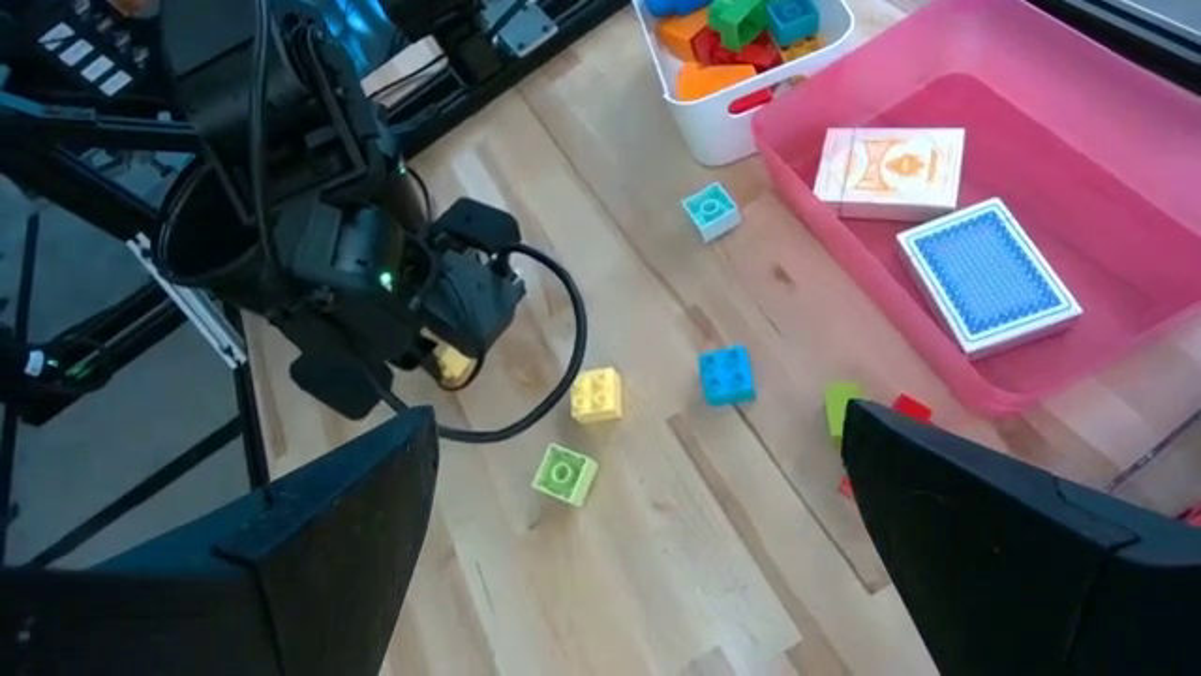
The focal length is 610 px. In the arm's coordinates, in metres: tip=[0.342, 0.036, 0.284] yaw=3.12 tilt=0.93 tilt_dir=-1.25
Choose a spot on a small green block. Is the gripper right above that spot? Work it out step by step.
Small green block: at (565, 476)
Going straight down, the gripper lands at: (829, 589)
Offset right in the image ≈ -0.158 m
Offset up in the image ≈ 0.077 m
Image right, in the arm's axes = (cos(yaw), sin(yaw)) = (cos(3.12), sin(3.12)) = (-1.000, 0.022)
Image up, in the arm's axes = (-sin(yaw), cos(yaw)) = (-0.022, -1.000)
Move = offset right × image right + offset up × image up = -0.158 × (-1.000, 0.022) + 0.077 × (-0.022, -1.000) = (0.156, -0.080) m
New position = tip + move = (0.342, 0.036) + (0.156, -0.080) = (0.498, -0.044) m
Distance to move = √(0.156² + (-0.080)²) = 0.175 m
Lined up (within 0.02 m)? 0.175 ≥ 0.02, so no
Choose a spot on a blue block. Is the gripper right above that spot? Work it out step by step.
Blue block: at (727, 376)
Going straight down, the gripper lands at: (829, 589)
Offset right in the image ≈ -0.041 m
Offset up in the image ≈ 0.130 m
Image right, in the arm's axes = (cos(yaw), sin(yaw)) = (cos(3.12), sin(3.12)) = (-1.000, 0.022)
Image up, in the arm's axes = (-sin(yaw), cos(yaw)) = (-0.022, -1.000)
Move = offset right × image right + offset up × image up = -0.041 × (-1.000, 0.022) + 0.130 × (-0.022, -1.000) = (0.038, -0.131) m
New position = tip + move = (0.342, 0.036) + (0.038, -0.131) = (0.380, -0.095) m
Distance to move = √(0.038² + (-0.131)²) = 0.136 m
Lined up (within 0.02 m)? 0.136 ≥ 0.02, so no
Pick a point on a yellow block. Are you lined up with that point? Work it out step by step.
Yellow block: at (597, 384)
Going straight down, the gripper lands at: (829, 589)
Offset right in the image ≈ -0.132 m
Offset up in the image ≈ 0.138 m
Image right, in the arm's axes = (cos(yaw), sin(yaw)) = (cos(3.12), sin(3.12)) = (-1.000, 0.022)
Image up, in the arm's axes = (-sin(yaw), cos(yaw)) = (-0.022, -1.000)
Move = offset right × image right + offset up × image up = -0.132 × (-1.000, 0.022) + 0.138 × (-0.022, -1.000) = (0.129, -0.141) m
New position = tip + move = (0.342, 0.036) + (0.129, -0.141) = (0.471, -0.105) m
Distance to move = √(0.129² + (-0.141)²) = 0.191 m
Lined up (within 0.02 m)? 0.191 ≥ 0.02, so no
